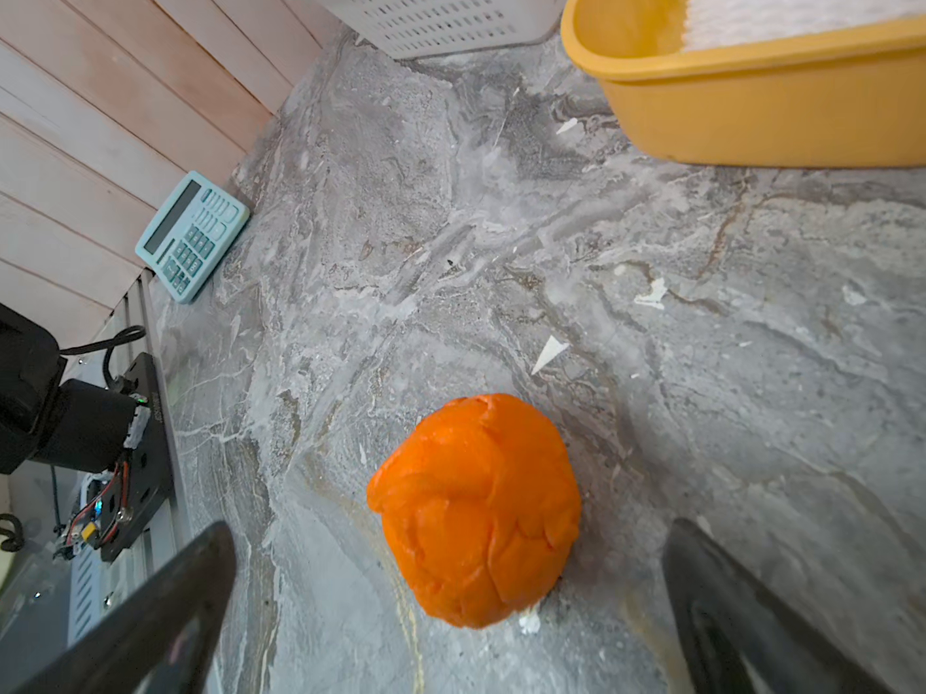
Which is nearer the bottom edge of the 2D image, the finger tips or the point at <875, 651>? the point at <875, 651>
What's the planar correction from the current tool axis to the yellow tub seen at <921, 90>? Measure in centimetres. 12.6 centimetres to the right and 8.1 centimetres up
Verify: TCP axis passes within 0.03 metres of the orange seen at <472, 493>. yes
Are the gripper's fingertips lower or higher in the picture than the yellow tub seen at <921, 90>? lower
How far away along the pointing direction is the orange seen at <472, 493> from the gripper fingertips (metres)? 0.023 metres
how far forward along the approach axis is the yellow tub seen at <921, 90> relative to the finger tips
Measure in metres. 0.068 metres
